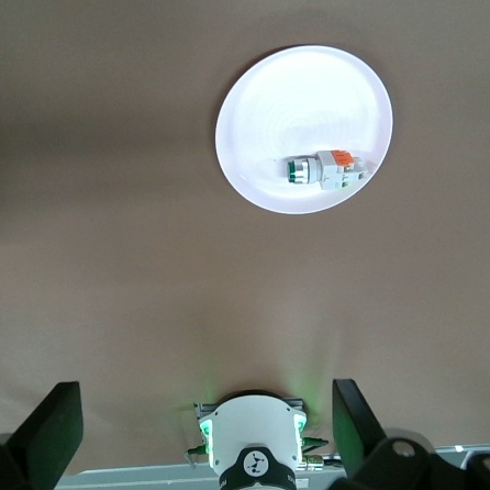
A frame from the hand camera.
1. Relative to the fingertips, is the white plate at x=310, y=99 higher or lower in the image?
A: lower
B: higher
B: higher
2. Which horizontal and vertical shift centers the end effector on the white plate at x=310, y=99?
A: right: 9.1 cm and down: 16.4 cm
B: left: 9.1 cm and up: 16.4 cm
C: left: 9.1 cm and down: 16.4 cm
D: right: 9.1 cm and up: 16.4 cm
D: right: 9.1 cm and up: 16.4 cm
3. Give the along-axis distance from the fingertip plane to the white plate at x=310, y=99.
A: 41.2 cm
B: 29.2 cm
B: 29.2 cm
